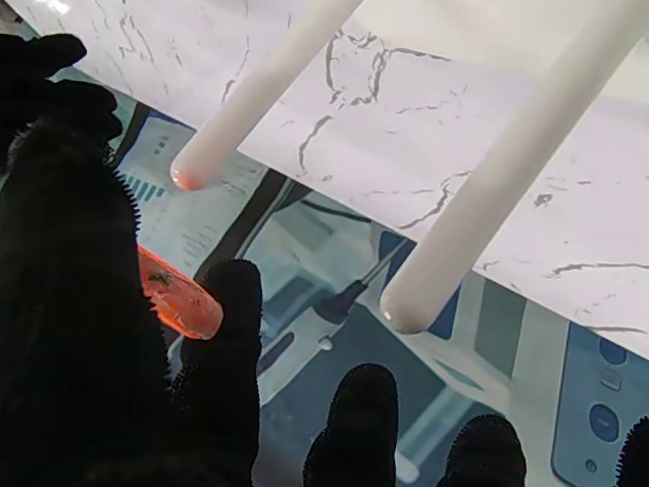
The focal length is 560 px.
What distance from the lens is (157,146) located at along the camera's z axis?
35.31 inches

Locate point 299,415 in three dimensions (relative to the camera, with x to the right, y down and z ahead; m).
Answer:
(-0.024, 0.166, 0.535)

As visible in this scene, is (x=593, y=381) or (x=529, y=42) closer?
(x=529, y=42)

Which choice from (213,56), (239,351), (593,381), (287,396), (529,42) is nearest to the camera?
(239,351)

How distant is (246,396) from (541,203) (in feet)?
0.535

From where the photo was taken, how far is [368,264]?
2.051 ft

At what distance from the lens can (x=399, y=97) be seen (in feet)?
0.809

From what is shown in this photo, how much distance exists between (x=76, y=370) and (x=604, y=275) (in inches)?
9.52

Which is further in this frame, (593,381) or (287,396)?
(287,396)

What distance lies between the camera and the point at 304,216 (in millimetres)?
702

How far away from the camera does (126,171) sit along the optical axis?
902 millimetres

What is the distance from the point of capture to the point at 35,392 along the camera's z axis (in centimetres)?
6.1

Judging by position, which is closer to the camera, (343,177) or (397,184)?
(397,184)

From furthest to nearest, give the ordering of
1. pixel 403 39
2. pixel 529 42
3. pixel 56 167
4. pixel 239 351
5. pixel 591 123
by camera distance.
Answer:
pixel 403 39 → pixel 591 123 → pixel 529 42 → pixel 239 351 → pixel 56 167

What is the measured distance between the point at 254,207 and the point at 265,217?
0.027 metres

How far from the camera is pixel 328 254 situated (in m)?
0.656

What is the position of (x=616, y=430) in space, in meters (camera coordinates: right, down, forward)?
(0.240, 0.153, 0.450)

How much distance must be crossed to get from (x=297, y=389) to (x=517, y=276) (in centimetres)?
30.1

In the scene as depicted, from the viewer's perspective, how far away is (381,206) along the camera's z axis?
38.5cm

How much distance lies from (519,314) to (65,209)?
513mm

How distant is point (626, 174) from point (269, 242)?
0.541 m

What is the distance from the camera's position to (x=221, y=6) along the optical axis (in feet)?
0.973

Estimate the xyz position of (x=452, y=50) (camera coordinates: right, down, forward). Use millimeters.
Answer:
(42, -63, 185)
